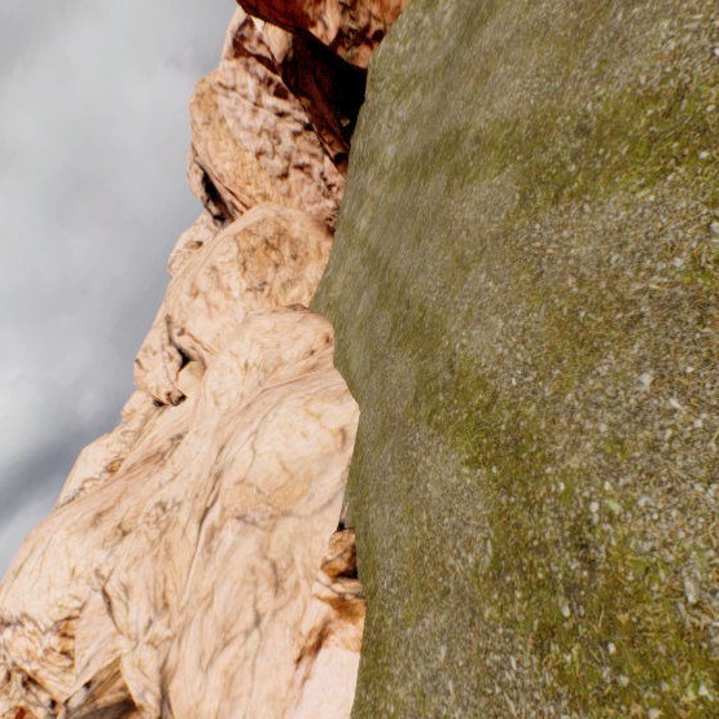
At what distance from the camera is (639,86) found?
4063 mm

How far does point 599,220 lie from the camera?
13.2 feet

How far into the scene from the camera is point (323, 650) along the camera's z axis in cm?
574

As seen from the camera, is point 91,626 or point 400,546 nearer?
point 400,546

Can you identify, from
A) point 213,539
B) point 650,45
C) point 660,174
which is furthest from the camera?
point 213,539

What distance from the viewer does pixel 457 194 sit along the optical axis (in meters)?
7.54

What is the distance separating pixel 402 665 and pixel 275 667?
4.20 metres

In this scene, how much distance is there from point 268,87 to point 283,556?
55757mm

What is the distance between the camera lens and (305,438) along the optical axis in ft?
33.9

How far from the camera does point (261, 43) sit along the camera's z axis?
4385 centimetres

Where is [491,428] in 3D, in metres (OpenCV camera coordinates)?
(1.41, 0.74, 4.41)

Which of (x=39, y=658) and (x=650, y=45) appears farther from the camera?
(x=39, y=658)

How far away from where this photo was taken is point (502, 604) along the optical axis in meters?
3.47

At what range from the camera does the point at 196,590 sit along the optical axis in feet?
32.2

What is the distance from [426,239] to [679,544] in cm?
706

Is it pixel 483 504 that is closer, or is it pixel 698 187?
pixel 698 187

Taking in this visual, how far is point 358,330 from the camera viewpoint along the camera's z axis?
44.0 ft

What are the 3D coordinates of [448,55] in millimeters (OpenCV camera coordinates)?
(2890, -9822, 13682)

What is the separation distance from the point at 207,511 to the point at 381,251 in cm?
955

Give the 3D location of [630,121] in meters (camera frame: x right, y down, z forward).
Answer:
(2.60, -2.28, 4.04)

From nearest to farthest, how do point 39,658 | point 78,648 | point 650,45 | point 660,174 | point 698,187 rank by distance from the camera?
1. point 698,187
2. point 660,174
3. point 650,45
4. point 78,648
5. point 39,658

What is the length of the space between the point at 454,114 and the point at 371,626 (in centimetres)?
972

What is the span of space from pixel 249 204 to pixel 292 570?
2533 inches
